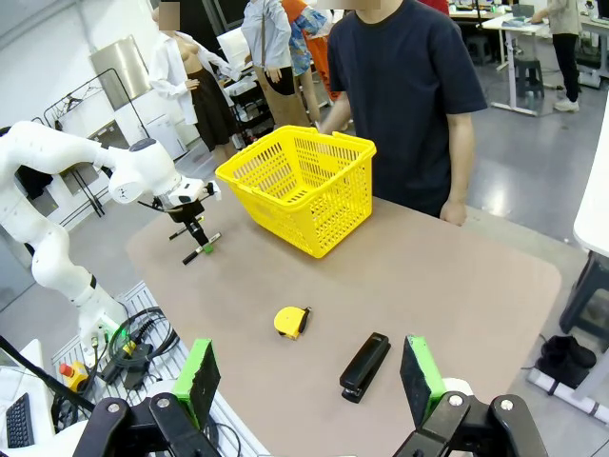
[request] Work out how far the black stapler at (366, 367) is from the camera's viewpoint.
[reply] About 51.1 cm
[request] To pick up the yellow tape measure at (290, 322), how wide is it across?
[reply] About 6.3 cm
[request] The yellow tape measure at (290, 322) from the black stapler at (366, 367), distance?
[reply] About 18.7 cm
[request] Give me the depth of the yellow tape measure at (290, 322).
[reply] About 64.4 cm
